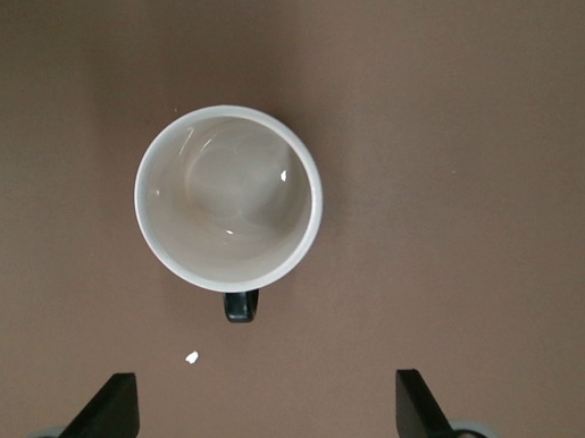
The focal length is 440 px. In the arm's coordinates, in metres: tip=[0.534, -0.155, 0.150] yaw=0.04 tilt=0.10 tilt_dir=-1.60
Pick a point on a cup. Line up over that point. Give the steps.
Cup: pixel (230, 184)
Spot straight below the gripper: (280, 254)
Offset right in the picture: about -0.035 m
Offset up in the picture: about 0.050 m
Picture right, in the arm's axes = (cos(yaw), sin(yaw)) = (cos(0.04), sin(0.04)) = (0.999, 0.040)
Picture up, in the arm's axes = (-sin(yaw), cos(yaw)) = (-0.040, 0.999)
Move = offset right * picture right + offset up * picture up = -0.035 * (0.999, 0.040) + 0.050 * (-0.040, 0.999) = (-0.037, 0.049) m
New position = tip + move = (0.534, -0.155) + (-0.037, 0.049) = (0.497, -0.106) m
Distance to move = sqrt((-0.037)^2 + 0.049^2) = 0.061 m
Lined up already (within 0.02 m)? 0.061 >= 0.02, so no
